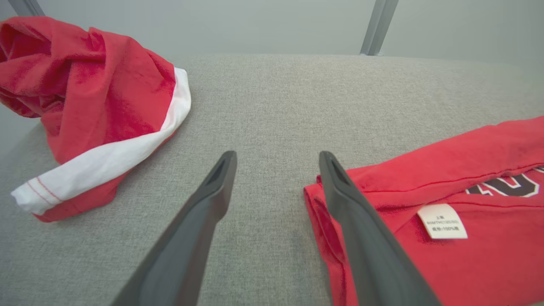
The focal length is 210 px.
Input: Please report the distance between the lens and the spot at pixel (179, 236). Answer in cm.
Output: approx. 6.2 cm
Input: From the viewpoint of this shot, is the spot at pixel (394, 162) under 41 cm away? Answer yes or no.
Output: yes
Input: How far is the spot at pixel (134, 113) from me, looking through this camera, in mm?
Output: approx. 189 mm
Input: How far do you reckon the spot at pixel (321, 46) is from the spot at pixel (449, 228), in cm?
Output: approx. 64.3 cm
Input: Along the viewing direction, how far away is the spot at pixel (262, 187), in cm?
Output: approx. 17.8 cm
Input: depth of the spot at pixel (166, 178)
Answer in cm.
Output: approx. 18.4 cm
